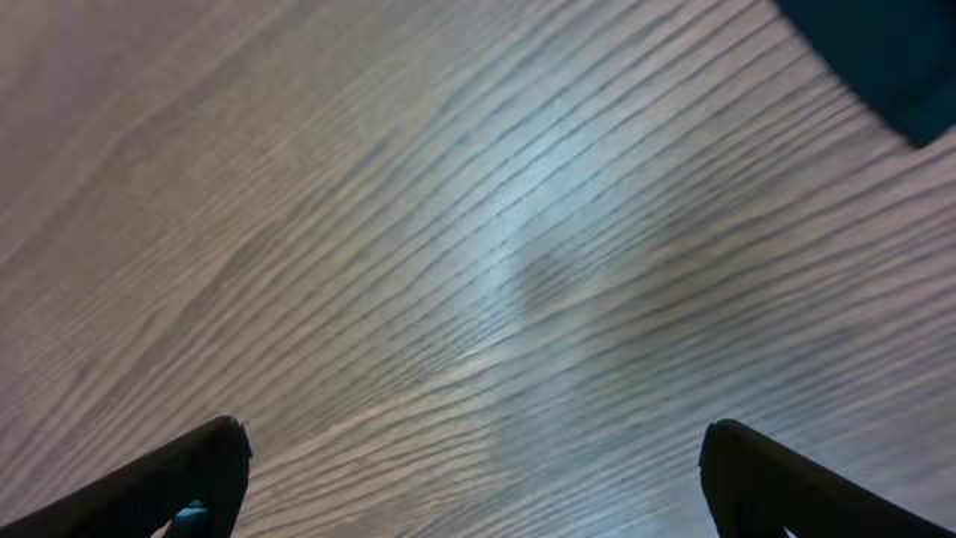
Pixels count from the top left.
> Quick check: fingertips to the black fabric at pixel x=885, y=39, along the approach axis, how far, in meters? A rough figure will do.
Approximately 0.14 meters
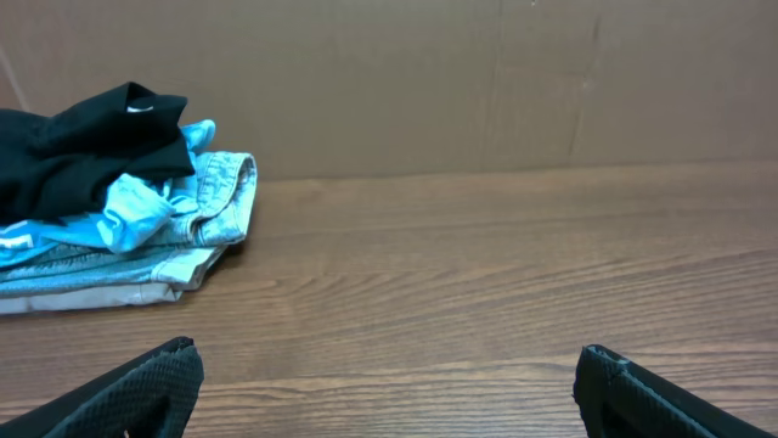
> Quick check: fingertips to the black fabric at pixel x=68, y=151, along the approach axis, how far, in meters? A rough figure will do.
Approximately 0.27 meters
